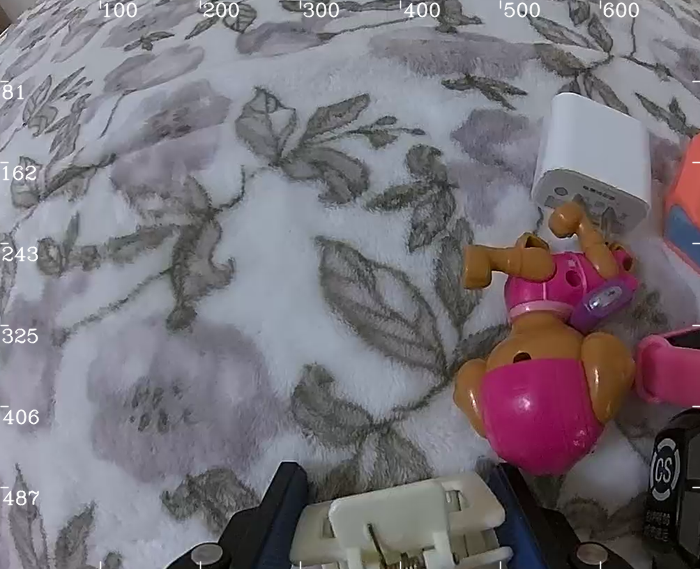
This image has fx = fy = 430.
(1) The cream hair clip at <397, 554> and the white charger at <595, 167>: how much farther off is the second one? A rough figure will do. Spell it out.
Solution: Forty-six millimetres.
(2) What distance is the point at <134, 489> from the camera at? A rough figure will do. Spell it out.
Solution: One hundred twenty-one millimetres.
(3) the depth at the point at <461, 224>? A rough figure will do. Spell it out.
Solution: One hundred forty-six millimetres.
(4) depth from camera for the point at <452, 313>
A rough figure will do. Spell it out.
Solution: One hundred thirty-three millimetres.
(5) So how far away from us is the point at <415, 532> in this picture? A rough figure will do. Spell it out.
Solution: Seventy-nine millimetres.
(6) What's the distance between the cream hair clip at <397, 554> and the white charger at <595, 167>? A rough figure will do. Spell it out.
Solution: One hundred thirty-one millimetres.
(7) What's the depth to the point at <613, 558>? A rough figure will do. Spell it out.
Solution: Fifty-nine millimetres.
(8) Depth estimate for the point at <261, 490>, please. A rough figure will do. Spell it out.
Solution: One hundred seventeen millimetres.
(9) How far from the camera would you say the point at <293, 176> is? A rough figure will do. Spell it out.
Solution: One hundred sixty-one millimetres.
